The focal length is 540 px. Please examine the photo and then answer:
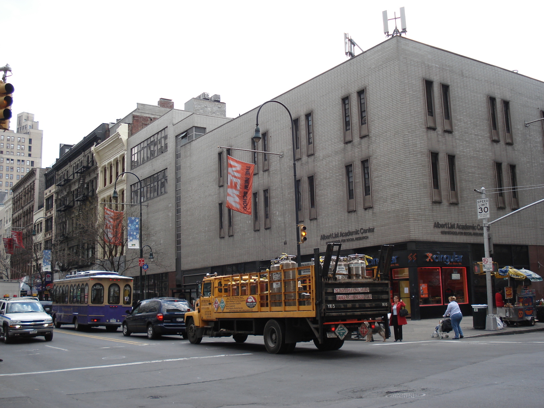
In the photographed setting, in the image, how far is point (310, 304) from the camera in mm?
14523

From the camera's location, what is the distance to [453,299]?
66.3ft

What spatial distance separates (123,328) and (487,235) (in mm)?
16841

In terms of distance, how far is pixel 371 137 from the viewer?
98.8 feet

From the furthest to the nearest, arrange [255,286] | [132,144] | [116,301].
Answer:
[132,144], [116,301], [255,286]

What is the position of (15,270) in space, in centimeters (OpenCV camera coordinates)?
(-3411, 885, 7238)

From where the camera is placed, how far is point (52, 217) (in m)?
78.1

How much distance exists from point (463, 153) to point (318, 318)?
1975 cm

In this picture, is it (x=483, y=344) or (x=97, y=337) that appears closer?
(x=483, y=344)

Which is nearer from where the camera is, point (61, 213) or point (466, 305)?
point (466, 305)

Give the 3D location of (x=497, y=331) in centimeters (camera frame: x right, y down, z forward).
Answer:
(906, 512, 2186)

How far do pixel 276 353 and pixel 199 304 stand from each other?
16.7 feet

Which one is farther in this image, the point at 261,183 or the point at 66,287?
the point at 261,183

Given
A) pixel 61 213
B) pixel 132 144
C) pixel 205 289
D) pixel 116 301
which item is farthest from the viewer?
pixel 61 213

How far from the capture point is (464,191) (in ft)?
99.0

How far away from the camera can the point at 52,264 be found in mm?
58031

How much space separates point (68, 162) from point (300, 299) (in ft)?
220

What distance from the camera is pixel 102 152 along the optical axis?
62781 mm

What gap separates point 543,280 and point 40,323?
27913mm

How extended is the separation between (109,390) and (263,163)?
93.6 ft

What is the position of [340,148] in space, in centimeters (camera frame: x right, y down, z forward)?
(403, -325, 3198)

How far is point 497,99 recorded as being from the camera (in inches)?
1305

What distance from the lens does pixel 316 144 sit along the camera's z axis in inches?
1329
